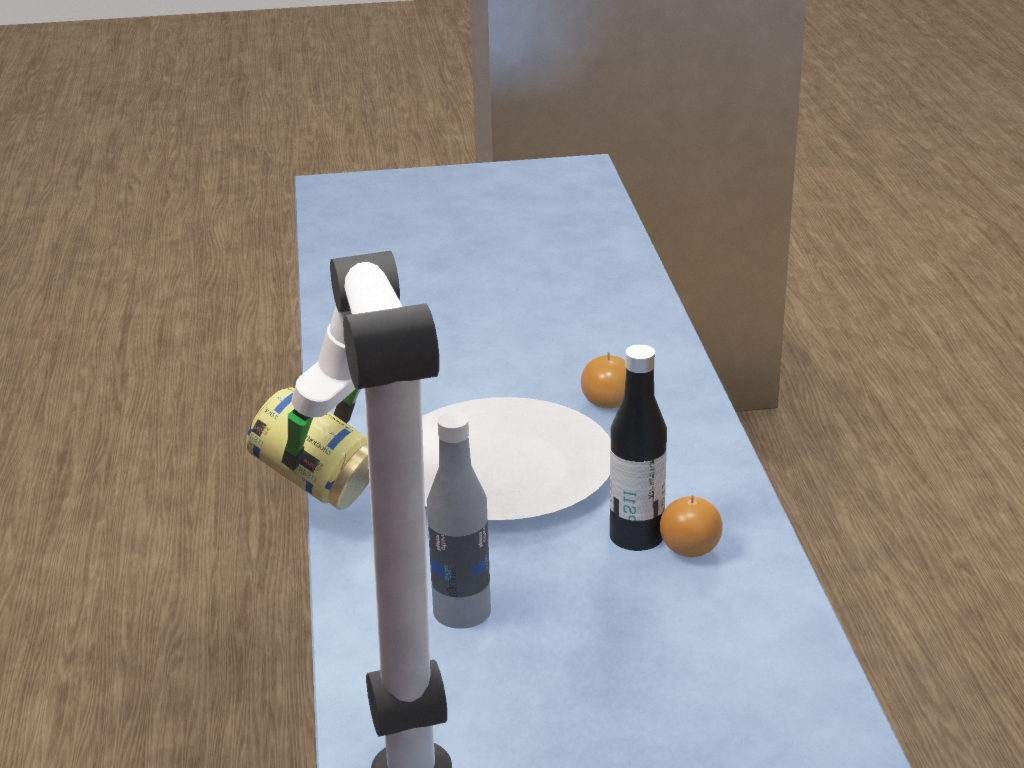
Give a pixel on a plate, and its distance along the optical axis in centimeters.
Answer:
(525,454), 191.5 centimeters

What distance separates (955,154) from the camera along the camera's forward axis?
4542 mm

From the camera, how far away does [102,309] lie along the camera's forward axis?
12.551ft

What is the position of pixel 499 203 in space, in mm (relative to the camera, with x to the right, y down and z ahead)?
(-20, -289, 2571)

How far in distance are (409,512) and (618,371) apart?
2.548 feet

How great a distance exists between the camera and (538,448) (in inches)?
75.83

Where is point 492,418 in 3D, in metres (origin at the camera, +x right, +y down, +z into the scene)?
(-0.024, 0.042, 1.975)

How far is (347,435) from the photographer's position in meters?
1.737

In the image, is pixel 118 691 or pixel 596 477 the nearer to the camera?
pixel 596 477

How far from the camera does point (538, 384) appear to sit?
206.7 centimetres

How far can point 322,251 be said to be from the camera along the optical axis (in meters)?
2.430

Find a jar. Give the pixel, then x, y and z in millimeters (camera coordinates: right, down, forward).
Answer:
(322, 456), at (-203, 78, 1721)

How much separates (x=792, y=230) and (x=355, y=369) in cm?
311.2

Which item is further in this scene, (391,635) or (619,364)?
(619,364)

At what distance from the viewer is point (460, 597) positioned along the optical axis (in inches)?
63.75

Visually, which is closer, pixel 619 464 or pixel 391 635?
pixel 391 635

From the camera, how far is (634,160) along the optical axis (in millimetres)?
3036

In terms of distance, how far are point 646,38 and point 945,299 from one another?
4.028 ft

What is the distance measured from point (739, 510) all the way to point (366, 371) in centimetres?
77.6
